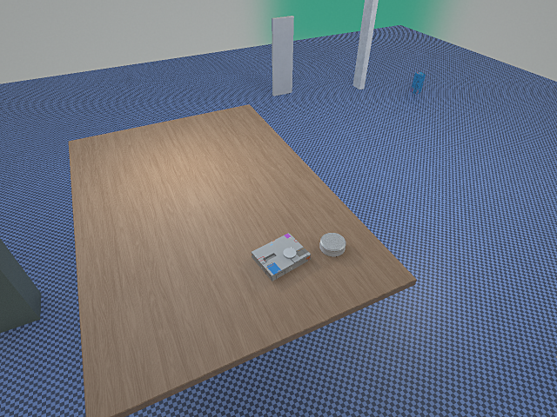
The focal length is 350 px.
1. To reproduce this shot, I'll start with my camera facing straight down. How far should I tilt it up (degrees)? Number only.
49
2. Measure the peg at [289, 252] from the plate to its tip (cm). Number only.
0.7
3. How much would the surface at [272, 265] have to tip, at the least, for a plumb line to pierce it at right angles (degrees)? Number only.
1
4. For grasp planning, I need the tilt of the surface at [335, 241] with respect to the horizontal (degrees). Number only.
0
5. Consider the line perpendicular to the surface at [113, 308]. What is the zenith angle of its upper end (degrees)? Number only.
0
